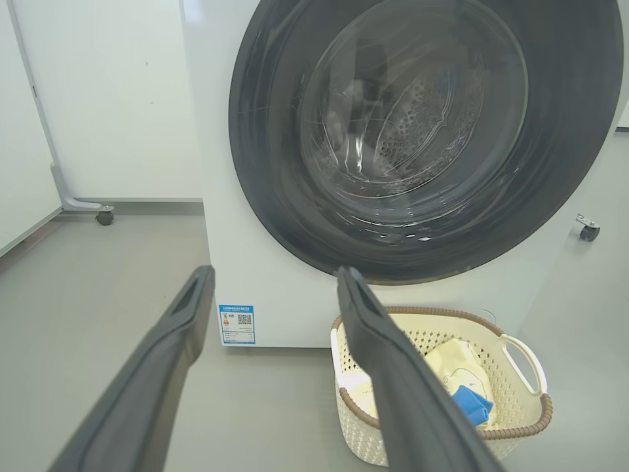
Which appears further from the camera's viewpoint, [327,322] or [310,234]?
[327,322]

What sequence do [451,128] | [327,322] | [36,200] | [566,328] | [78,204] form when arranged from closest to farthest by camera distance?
[451,128], [327,322], [566,328], [36,200], [78,204]

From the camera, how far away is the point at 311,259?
1.657 ft

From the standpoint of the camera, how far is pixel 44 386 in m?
0.55

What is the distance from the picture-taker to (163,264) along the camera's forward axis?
907mm

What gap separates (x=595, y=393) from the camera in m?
0.65

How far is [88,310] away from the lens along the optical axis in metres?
0.73

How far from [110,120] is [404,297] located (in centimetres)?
105.2

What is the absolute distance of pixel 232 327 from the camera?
2.013ft

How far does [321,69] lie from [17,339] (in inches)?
32.83

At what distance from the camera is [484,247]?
1.671ft

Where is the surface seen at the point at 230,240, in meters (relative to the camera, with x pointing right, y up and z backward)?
(-0.136, -0.008, -0.513)

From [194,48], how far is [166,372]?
1.352 ft

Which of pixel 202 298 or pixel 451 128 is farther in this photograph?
pixel 451 128

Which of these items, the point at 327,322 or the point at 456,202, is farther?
the point at 327,322

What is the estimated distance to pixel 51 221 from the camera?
1094 millimetres

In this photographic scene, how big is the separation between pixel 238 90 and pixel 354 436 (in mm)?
491

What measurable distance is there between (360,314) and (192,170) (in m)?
1.15

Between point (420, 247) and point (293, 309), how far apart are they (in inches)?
9.75

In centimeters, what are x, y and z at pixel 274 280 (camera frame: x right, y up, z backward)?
(-7.1, -7.9, -56.2)

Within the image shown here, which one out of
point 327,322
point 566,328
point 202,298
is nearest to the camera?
point 202,298

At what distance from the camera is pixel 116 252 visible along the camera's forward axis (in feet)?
3.11

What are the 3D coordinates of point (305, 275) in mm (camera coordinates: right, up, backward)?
(-16, -69, -562)
